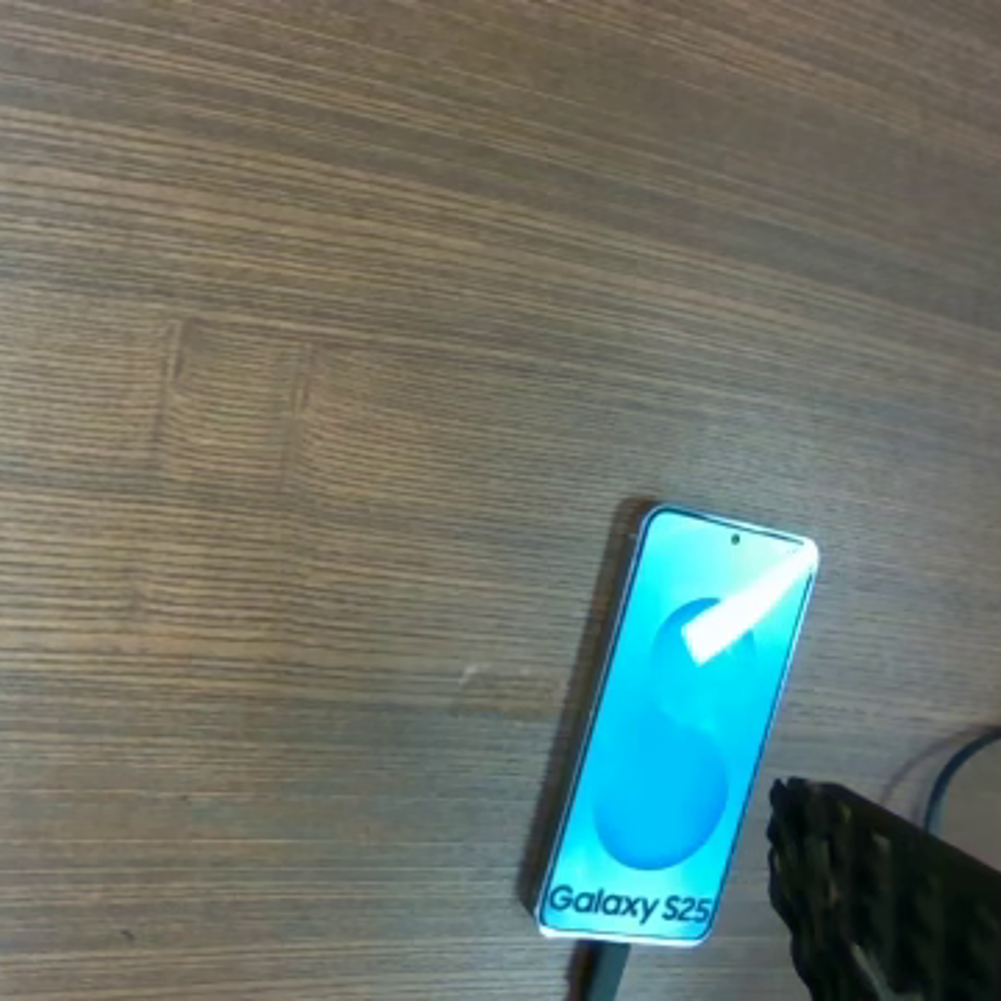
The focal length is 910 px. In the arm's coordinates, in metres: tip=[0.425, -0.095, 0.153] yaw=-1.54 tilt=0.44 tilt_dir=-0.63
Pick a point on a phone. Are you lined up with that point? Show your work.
Phone: at (718, 582)
Spot straight below the gripper: (201, 558)
Gap right in the image: about 0.167 m
Gap up in the image: about -0.013 m
Image right, in the arm's axes = (cos(yaw), sin(yaw)) = (cos(-1.54), sin(-1.54)) = (0.031, -1.000)
Image up, in the arm's axes = (-sin(yaw), cos(yaw)) = (1.000, 0.031)
Move = gap right * image right + gap up * image up = 0.167 * (0.031, -1.000) + (-0.013) * (1.000, 0.031) = (-0.008, -0.167) m
Target = tip + move = (0.425, -0.095) + (-0.008, -0.167) = (0.417, -0.262) m
Length of the move = sqrt((-0.008)^2 + (-0.167)^2) = 0.167 m
Lined up (within 0.02 m)? 0.167 >= 0.02, so no
